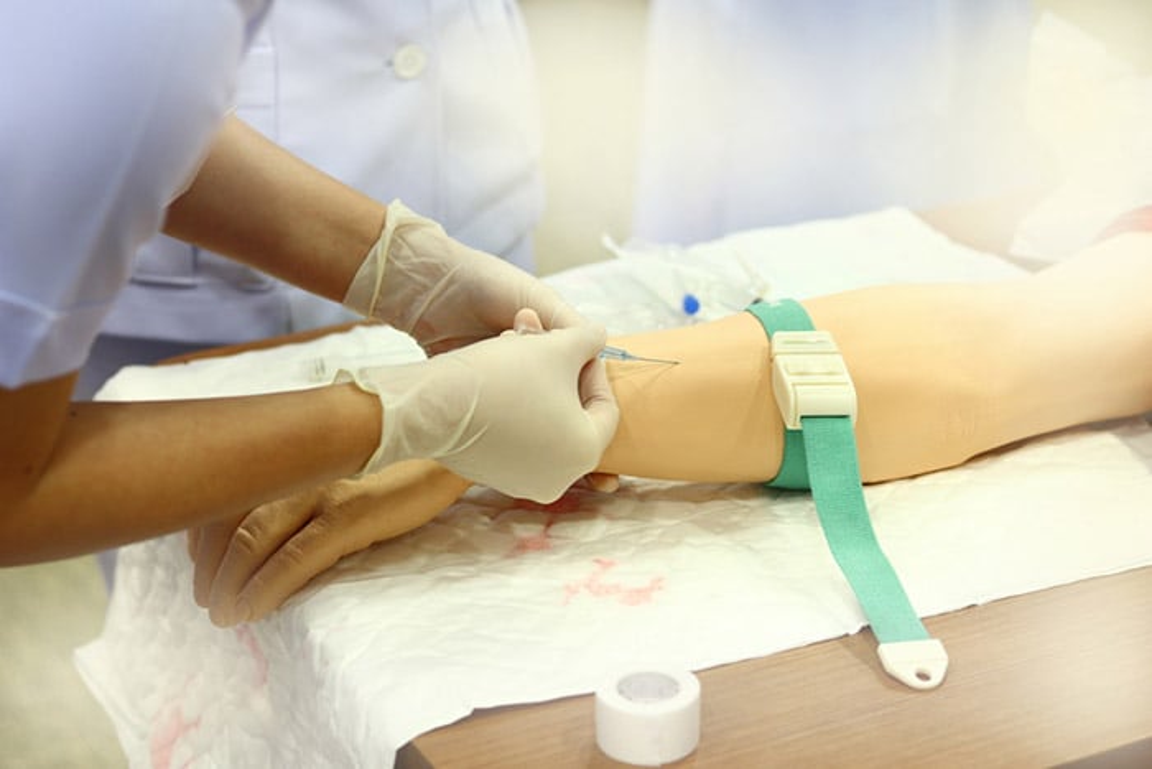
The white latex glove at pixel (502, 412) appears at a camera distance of 97.5 centimetres.
